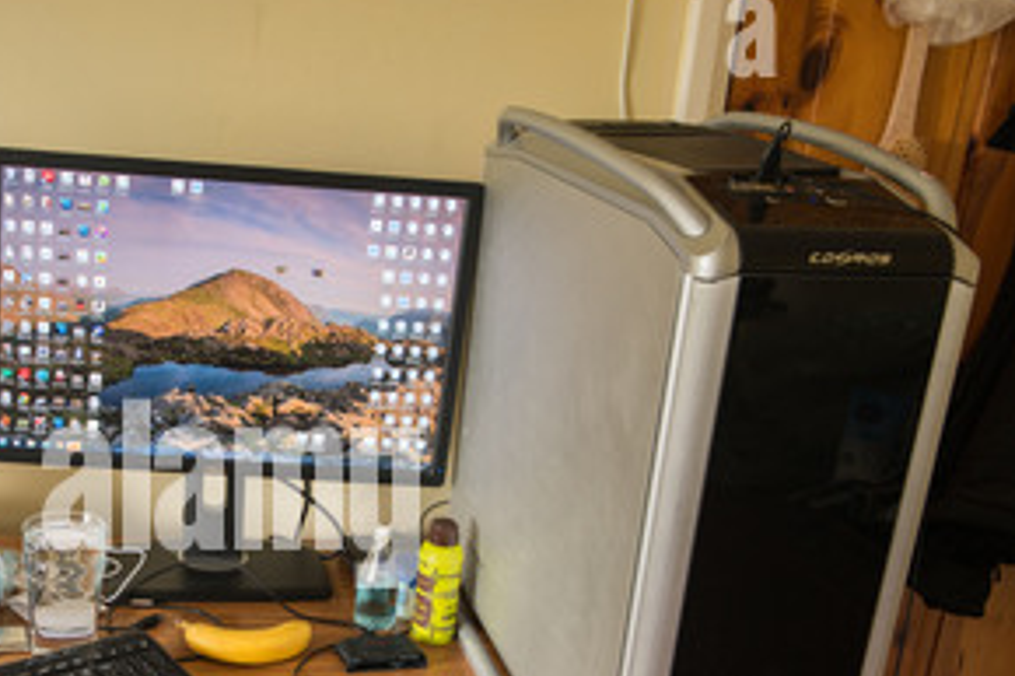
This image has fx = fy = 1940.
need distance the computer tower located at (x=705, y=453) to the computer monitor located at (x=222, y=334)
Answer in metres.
The distance is about 0.628 metres.
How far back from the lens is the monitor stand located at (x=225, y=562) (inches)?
That's 85.2 inches.
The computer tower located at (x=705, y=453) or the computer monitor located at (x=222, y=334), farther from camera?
Looks like the computer monitor.
